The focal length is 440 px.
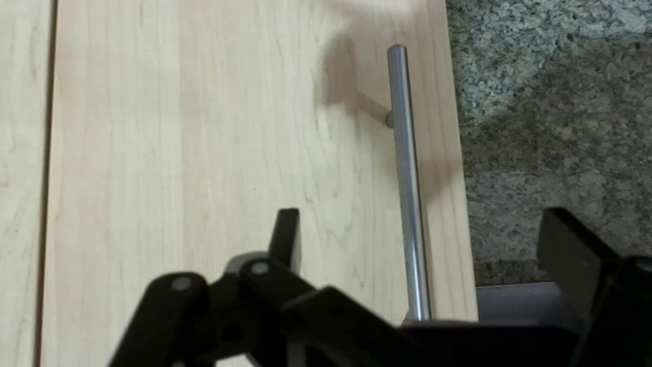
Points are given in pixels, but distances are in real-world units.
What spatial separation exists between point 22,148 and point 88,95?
0.158 ft

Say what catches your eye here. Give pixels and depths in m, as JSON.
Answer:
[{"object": "handle", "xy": [406, 144], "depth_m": 0.240}]

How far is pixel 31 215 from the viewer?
25.7cm

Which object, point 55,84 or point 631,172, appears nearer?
point 55,84

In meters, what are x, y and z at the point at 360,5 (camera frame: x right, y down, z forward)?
(0.023, -0.119, 0.294)

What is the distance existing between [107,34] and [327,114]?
145 millimetres

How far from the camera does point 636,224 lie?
1.899 feet

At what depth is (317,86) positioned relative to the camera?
0.929 feet

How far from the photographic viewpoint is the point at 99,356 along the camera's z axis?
0.811 feet

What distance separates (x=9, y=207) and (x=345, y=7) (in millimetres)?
235

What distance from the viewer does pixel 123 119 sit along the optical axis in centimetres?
27.0

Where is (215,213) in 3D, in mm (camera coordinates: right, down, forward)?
(-65, 18, 265)

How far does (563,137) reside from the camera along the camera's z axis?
58.8 cm

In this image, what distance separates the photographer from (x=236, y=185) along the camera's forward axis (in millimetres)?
269

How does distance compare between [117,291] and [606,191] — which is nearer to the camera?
[117,291]

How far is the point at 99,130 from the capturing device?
26.8 cm

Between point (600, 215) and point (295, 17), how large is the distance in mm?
503

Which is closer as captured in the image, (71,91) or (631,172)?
(71,91)
